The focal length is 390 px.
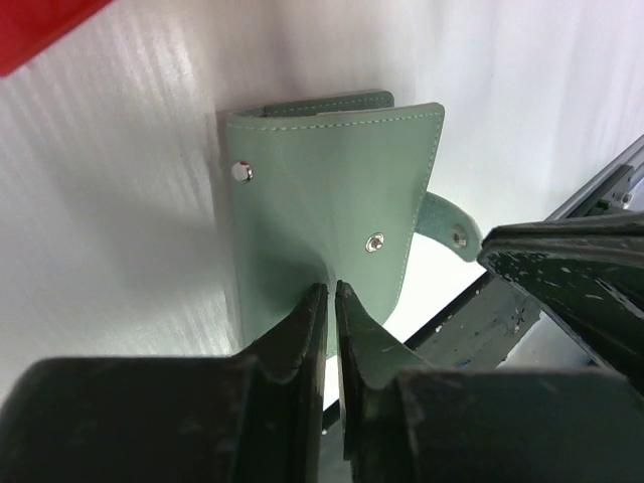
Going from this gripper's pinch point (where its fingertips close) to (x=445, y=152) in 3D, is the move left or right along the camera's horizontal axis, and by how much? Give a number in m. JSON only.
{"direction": "right", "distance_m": 0.058}

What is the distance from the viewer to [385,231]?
0.149m

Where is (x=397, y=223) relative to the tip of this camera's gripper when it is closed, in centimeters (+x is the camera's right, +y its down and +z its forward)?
(2.6, -2.6, 0.2)

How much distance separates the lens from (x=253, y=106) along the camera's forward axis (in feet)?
0.398

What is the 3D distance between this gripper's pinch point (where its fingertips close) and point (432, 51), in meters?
0.109

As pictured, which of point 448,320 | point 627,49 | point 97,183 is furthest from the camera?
point 627,49

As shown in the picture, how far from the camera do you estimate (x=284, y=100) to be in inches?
5.02

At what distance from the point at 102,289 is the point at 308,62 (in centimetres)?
9.4

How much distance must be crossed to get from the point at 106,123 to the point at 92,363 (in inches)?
3.23

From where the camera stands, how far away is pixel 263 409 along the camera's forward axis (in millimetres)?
45

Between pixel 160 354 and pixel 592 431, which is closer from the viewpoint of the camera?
pixel 592 431

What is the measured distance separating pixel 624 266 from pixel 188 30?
136 mm

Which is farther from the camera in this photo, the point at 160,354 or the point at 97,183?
the point at 160,354

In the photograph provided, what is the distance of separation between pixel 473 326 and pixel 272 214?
22.9cm

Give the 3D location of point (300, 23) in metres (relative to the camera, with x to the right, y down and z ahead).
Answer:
(-0.008, -0.068, 0.122)

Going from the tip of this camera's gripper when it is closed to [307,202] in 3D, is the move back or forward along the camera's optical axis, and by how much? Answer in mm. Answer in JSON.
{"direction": "back", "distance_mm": 27}

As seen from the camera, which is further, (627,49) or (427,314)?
(627,49)

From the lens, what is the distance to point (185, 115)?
0.109 meters

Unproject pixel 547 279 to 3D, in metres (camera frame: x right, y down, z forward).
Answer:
(0.073, 0.012, 0.129)

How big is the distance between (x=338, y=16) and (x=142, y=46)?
65mm

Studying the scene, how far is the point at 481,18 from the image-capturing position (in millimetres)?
178

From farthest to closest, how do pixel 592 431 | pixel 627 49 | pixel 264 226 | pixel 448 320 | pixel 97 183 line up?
pixel 627 49, pixel 448 320, pixel 264 226, pixel 97 183, pixel 592 431

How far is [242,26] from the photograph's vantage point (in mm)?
110

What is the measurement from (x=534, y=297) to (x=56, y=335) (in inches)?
5.92

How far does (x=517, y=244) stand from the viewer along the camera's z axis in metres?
0.130

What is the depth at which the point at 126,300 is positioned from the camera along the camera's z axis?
0.384ft

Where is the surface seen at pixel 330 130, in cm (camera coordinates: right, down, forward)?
(0.1, -3.2, 11.3)
